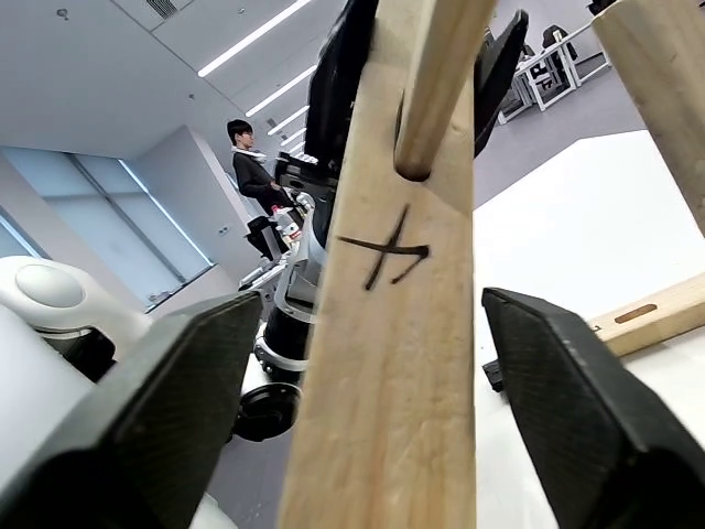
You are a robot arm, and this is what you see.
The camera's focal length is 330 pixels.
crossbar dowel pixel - <442, 66>
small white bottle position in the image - not in the image
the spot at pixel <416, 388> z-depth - 8 centimeters
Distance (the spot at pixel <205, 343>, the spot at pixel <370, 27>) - 11 centimeters
